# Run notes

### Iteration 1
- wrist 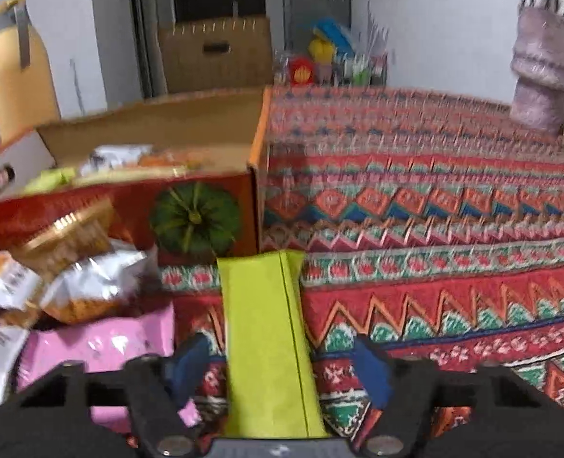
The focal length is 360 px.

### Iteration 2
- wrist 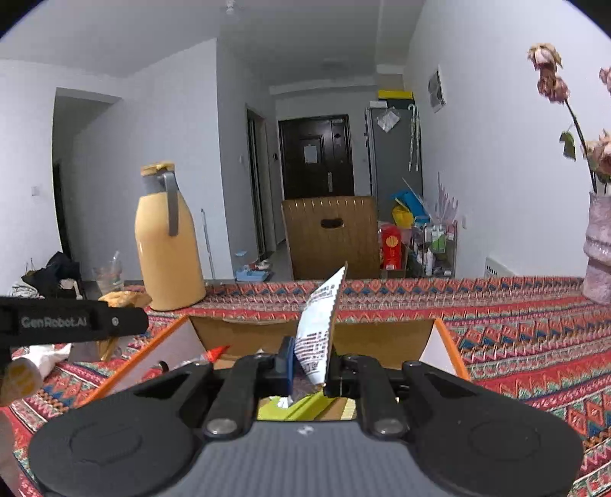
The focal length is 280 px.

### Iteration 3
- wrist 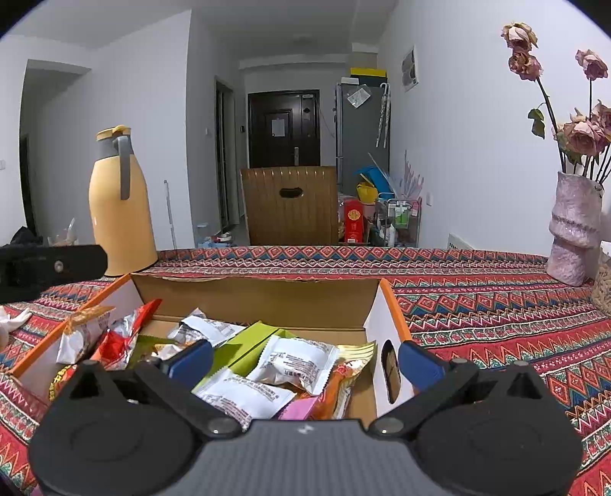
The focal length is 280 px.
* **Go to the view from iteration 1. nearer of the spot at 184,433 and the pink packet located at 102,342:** The spot at 184,433.
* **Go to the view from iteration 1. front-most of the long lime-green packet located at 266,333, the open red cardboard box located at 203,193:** The long lime-green packet.
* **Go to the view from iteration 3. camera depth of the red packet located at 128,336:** 8.8 inches.
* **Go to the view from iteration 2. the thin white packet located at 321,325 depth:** 4.8 inches.
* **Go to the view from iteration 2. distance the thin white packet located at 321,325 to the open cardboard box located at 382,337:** 8.6 inches.
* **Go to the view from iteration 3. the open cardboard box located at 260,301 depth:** 12.8 inches.
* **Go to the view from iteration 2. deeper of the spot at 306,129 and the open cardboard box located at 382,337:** The spot at 306,129.
